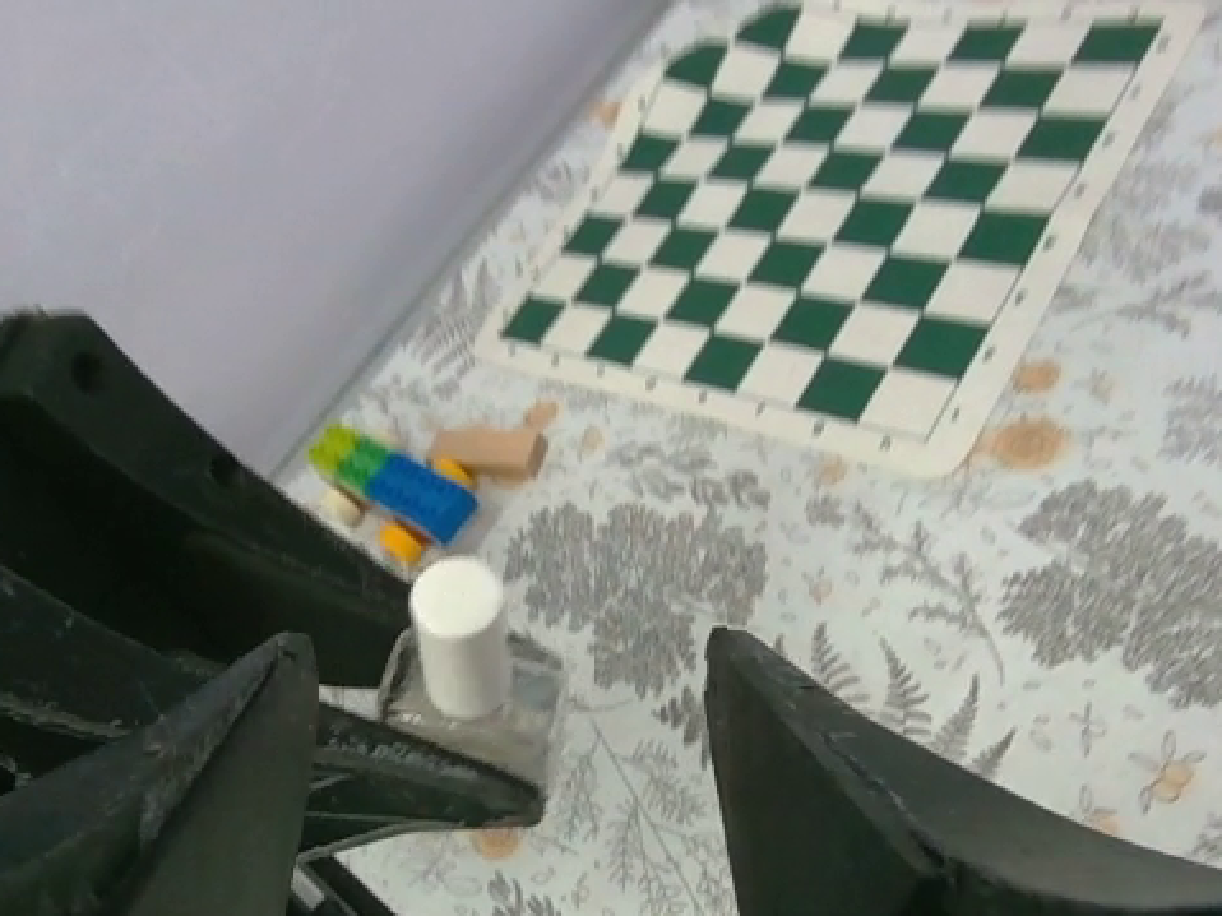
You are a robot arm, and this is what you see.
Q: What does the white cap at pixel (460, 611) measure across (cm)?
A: 1.5 centimeters
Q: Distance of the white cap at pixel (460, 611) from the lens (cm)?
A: 18.1 centimeters
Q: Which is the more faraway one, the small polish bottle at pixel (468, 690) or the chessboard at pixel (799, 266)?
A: the chessboard
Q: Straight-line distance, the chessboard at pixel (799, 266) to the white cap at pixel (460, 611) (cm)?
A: 51.0 centimeters
